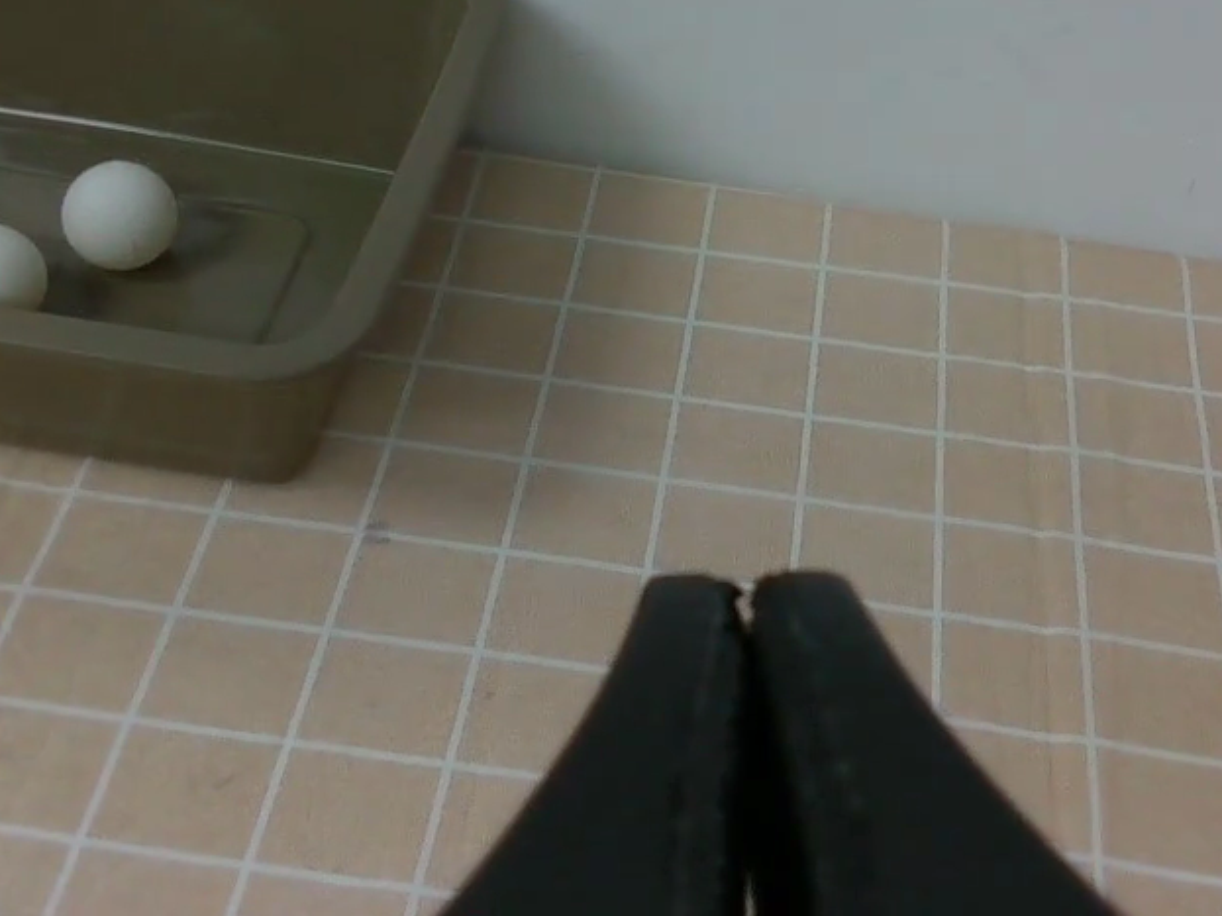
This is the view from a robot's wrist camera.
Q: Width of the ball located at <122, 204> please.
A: 40 millimetres
